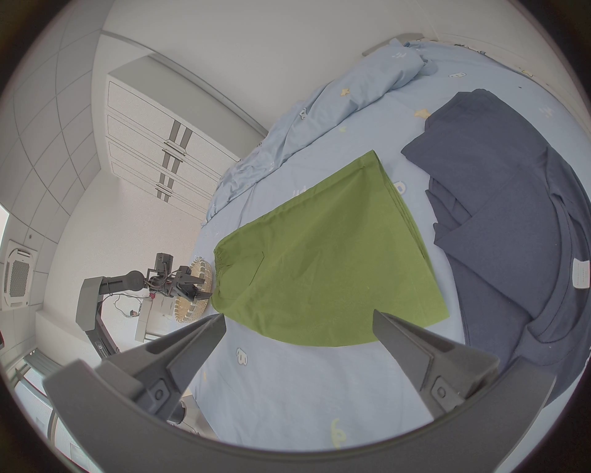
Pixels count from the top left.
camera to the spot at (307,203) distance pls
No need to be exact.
The spot at (307,203) sits about 31 centimetres away.
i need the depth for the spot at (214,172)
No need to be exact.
Depth: 141 centimetres.
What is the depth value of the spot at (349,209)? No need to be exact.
Close to 24 centimetres.
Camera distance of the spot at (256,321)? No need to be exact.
I'd say 25 centimetres.
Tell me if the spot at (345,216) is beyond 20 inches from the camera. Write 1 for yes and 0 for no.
0
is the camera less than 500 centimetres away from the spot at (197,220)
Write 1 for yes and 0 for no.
1
